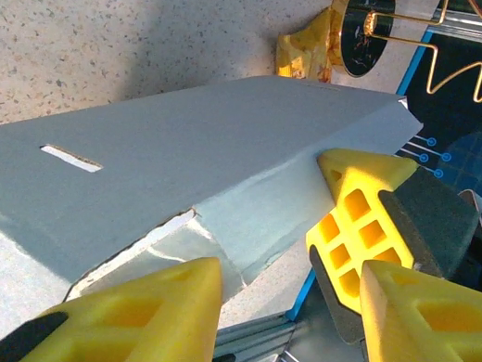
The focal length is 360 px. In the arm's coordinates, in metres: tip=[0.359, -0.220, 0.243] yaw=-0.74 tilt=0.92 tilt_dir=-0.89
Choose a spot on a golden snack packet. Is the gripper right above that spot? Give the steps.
Golden snack packet: at (299, 53)
Where the gripper would land: (220, 230)
Error right in the picture ≈ 0.256 m
Error up in the picture ≈ -0.055 m, after correcting for the viewing angle (in raw pixels, the point is above the landing spot)
Picture right, in the arm's axes = (cos(yaw), sin(yaw)) = (cos(-0.74), sin(-0.74)) = (0.738, -0.674)
Picture up, in the arm's axes = (-sin(yaw), cos(yaw)) = (0.674, 0.738)
Move = error right × picture right + error up × picture up = 0.256 × (0.738, -0.674) + (-0.055) × (0.674, 0.738) = (0.152, -0.213) m
Goal = tip + move = (0.359, -0.220) + (0.152, -0.213) = (0.511, -0.433) m
Distance to move = √(0.152² + (-0.213)²) = 0.262 m
Lined up (within 0.02 m)? 0.262 ≥ 0.02, so no
